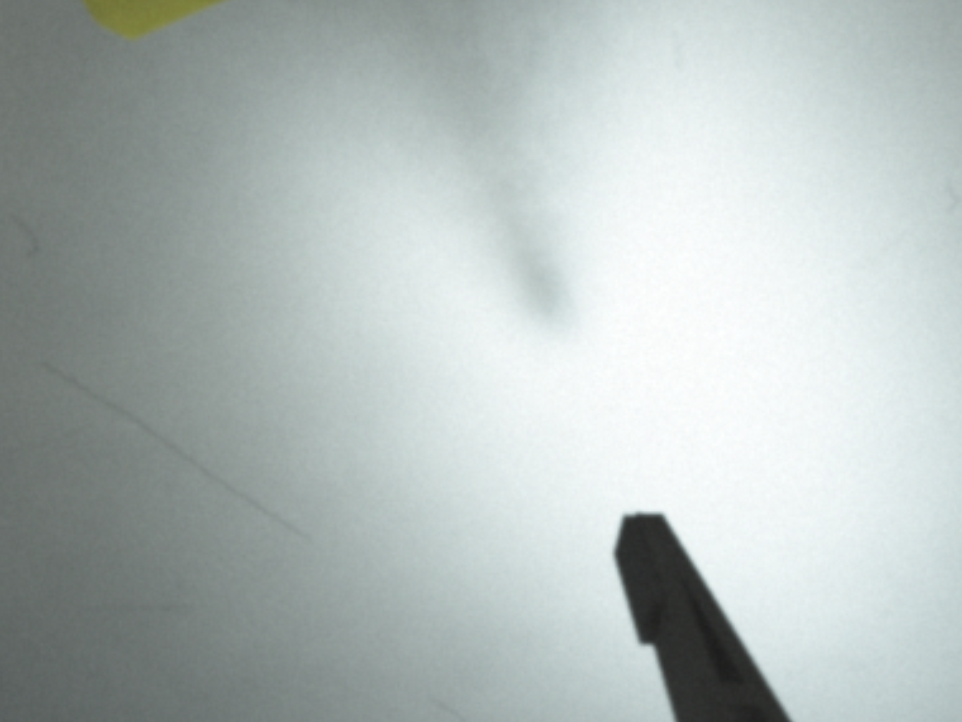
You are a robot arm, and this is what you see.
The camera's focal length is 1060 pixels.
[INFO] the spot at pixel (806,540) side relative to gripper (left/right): Right.
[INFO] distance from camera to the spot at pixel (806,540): 173 mm.
